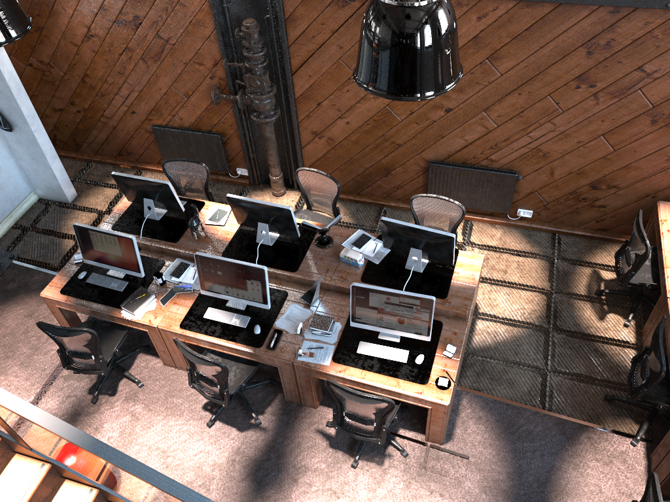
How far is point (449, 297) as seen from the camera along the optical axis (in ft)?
17.8

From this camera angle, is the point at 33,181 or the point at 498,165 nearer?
the point at 498,165

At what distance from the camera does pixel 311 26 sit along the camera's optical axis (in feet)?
19.9

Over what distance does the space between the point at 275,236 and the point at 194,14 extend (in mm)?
2627

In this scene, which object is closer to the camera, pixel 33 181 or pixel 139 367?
pixel 139 367

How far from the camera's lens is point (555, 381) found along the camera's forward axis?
18.3 ft

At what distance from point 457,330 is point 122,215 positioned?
3.90 metres

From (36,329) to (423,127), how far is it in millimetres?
4850

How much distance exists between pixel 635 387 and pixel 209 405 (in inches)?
152

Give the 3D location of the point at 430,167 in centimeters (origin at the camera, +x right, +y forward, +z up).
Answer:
(111, 678, 98)

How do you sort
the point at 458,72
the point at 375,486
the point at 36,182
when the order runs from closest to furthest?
the point at 458,72
the point at 375,486
the point at 36,182

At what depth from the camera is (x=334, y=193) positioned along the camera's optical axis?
640 cm

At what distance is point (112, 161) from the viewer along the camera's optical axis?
845cm

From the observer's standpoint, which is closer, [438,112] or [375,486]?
[375,486]

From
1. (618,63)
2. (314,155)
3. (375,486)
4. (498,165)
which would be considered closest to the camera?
(375,486)

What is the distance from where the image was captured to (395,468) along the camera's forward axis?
5084 mm

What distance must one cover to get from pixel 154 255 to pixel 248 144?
2126 millimetres

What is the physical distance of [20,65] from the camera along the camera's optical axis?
770 centimetres

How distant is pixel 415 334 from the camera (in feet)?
16.4

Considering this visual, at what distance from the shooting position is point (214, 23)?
6332 mm

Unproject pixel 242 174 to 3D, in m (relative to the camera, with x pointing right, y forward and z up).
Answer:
(-1.26, 7.92, 1.04)

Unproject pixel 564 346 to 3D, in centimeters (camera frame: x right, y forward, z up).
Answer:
(231, 585, -97)

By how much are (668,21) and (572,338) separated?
305 cm
